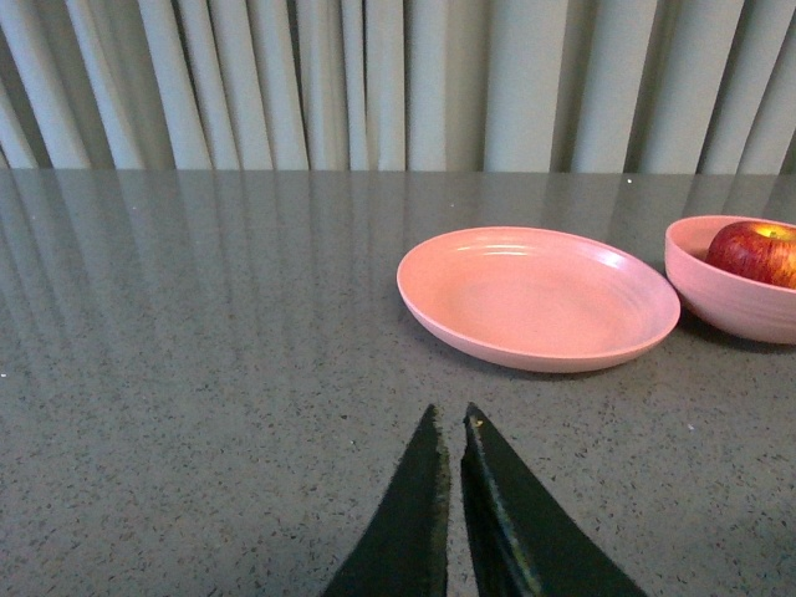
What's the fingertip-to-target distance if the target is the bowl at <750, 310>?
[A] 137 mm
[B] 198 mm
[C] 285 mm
C
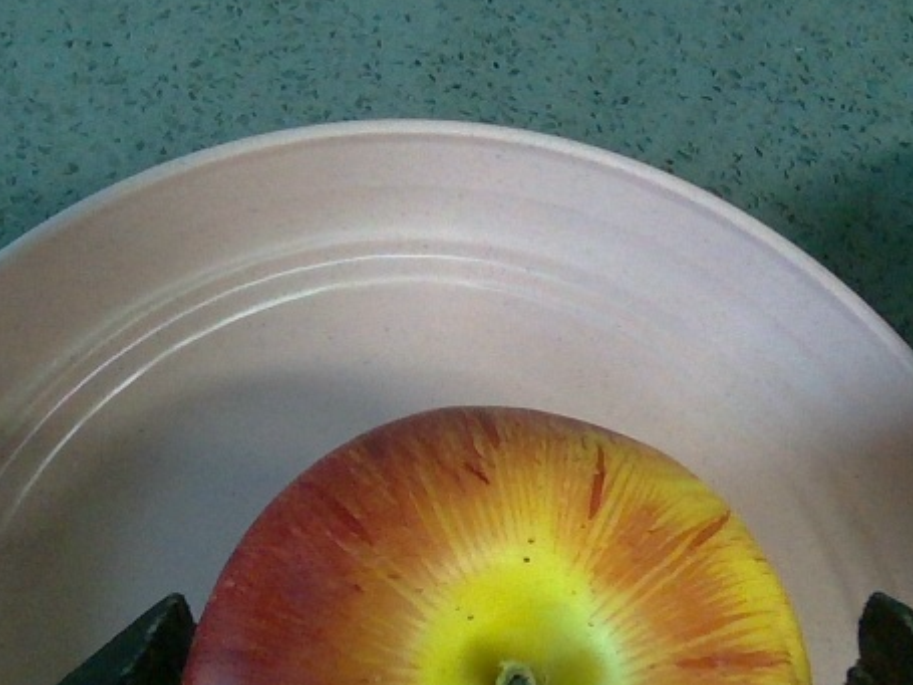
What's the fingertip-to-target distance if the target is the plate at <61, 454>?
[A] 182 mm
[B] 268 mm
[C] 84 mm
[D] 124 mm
C
